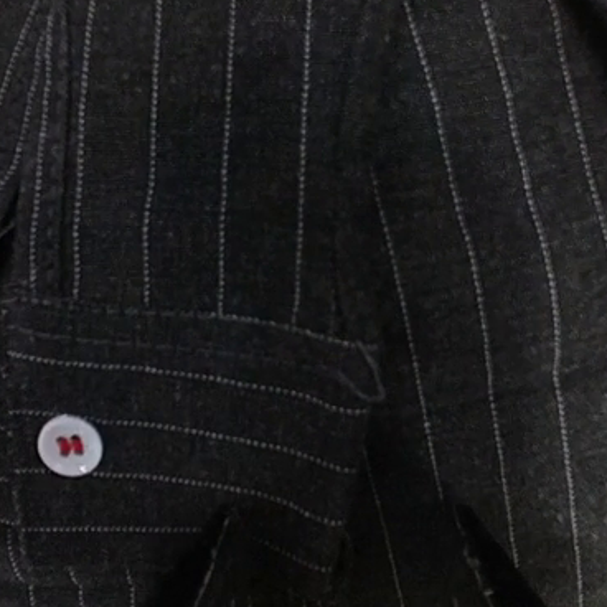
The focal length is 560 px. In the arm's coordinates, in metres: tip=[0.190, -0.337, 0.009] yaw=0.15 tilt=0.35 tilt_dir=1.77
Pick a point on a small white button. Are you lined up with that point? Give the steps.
Small white button: pixel (68, 442)
Spot straight below the gripper: (344, 529)
Offset right in the picture ≈ -0.044 m
Offset up in the picture ≈ 0.021 m
Picture right, in the arm's axes = (cos(yaw), sin(yaw)) = (cos(0.15), sin(0.15)) = (0.989, 0.149)
Picture up, in the arm's axes = (-sin(yaw), cos(yaw)) = (-0.149, 0.989)
Move = offset right · picture right + offset up · picture up = -0.044 · (0.989, 0.149) + 0.021 · (-0.149, 0.989) = (-0.047, 0.014) m
Target = tip + move = (0.190, -0.337) + (-0.047, 0.014) = (0.143, -0.323) m
Length of the move = √((-0.047)² + 0.014²) = 0.049 m
Lined up (within 0.02 m)? 0.049 ≥ 0.02, so no
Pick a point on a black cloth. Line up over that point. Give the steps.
Black cloth: pixel (419, 195)
Spot straight below the gripper: (344, 529)
Offset right in the picture ≈ 0.011 m
Offset up in the picture ≈ 0.060 m
Picture right, in the arm's axes = (cos(yaw), sin(yaw)) = (cos(0.15), sin(0.15)) = (0.989, 0.149)
Picture up, in the arm's axes = (-sin(yaw), cos(yaw)) = (-0.149, 0.989)
Move = offset right · picture right + offset up · picture up = 0.011 · (0.989, 0.149) + 0.060 · (-0.149, 0.989) = (0.002, 0.061) m
Target = tip + move = (0.190, -0.337) + (0.002, 0.061) = (0.192, -0.276) m
Length of the move = √(0.002² + 0.061²) = 0.061 m
Already lined up (within 0.02 m)? 0.061 ≥ 0.02, so no
